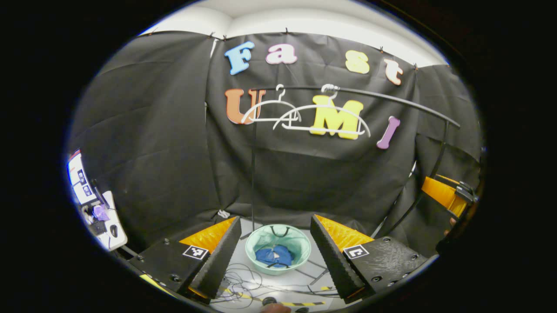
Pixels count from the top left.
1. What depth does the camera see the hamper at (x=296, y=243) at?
0.675 m
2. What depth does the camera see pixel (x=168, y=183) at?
0.710 m
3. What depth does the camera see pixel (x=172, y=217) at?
0.743 m
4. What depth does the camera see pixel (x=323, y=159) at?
0.883 m
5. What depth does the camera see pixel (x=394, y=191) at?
0.761 m
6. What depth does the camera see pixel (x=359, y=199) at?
0.940 m
